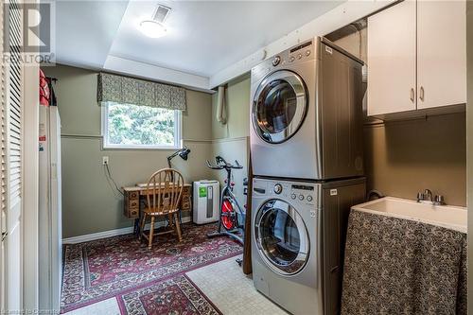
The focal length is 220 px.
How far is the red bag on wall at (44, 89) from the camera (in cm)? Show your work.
Edge pixels: (41, 69), (41, 105)
True size ≈ 24.0 cm
Size in pixels = 105 - 69 = 36 px
Depth = focal length × true size / size in pixels = 220 × 24.0 / 36 = 146.7 cm
